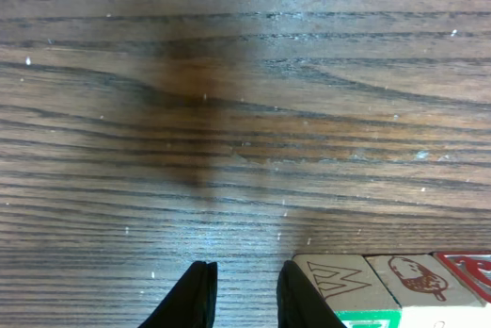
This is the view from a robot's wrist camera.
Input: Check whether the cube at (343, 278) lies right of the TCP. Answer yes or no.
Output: yes
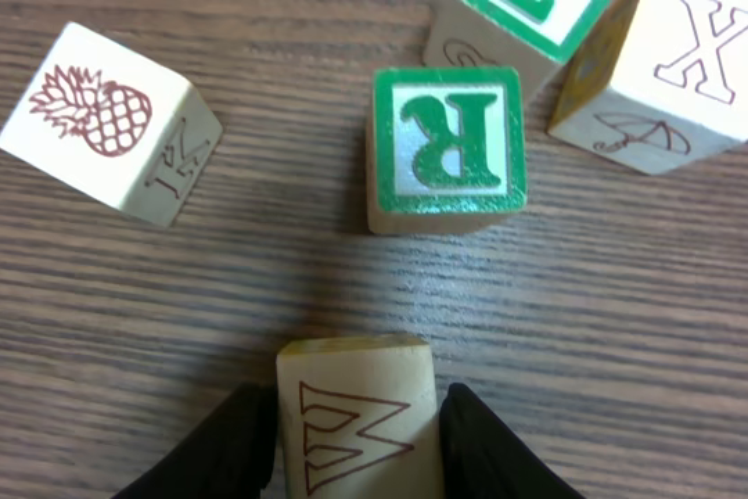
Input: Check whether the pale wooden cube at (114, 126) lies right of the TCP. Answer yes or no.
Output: no
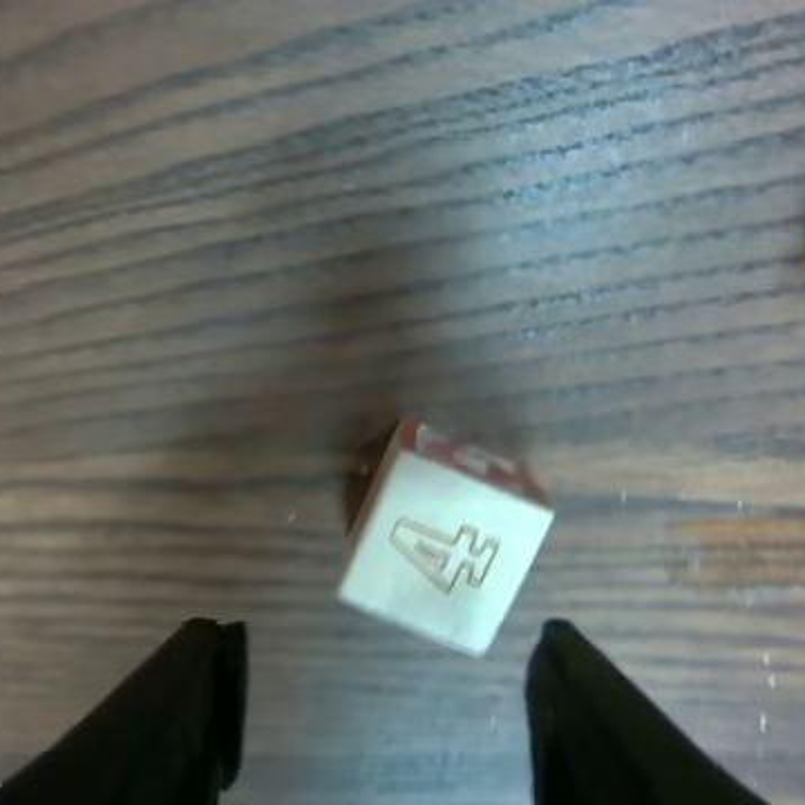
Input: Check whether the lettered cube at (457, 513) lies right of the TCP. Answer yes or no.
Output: yes
